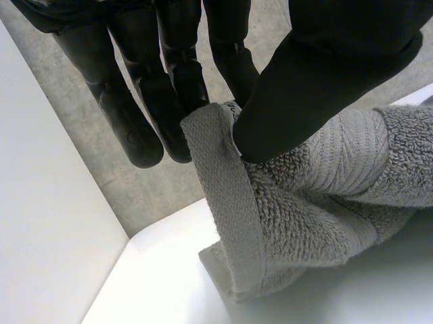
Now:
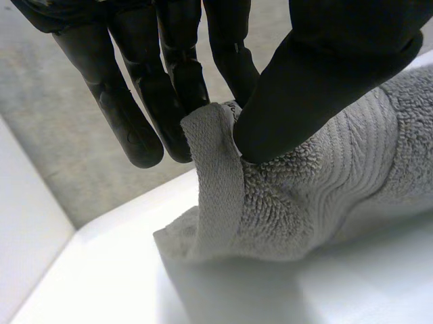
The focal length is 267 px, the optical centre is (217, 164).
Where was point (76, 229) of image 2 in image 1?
[129, 237]
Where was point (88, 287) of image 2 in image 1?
[149, 302]
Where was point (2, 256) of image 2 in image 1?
[68, 264]
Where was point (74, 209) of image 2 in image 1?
[127, 217]
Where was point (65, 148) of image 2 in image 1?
[120, 158]
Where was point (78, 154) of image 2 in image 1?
[131, 163]
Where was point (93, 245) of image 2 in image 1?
[148, 255]
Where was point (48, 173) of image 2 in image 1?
[104, 182]
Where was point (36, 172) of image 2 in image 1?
[93, 181]
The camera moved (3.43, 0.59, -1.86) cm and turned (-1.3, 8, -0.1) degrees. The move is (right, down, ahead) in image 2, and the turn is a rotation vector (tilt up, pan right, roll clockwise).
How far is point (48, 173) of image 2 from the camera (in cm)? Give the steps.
In image 1: (104, 182)
Lens distortion: small
Corrected for the turn = (104, 182) rotated by (1.3, -8, 0.1) degrees = (57, 177)
Shift in x = 57 - 48 = 9 px, too small to triangulate
Estimated depth ~ 59.4 cm
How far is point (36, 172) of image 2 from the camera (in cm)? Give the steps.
In image 1: (93, 181)
Lens distortion: small
Corrected for the turn = (93, 181) rotated by (1.3, -8, 0.1) degrees = (44, 176)
Shift in x = 44 - 36 = 8 px, too small to triangulate
Estimated depth ~ 57.0 cm
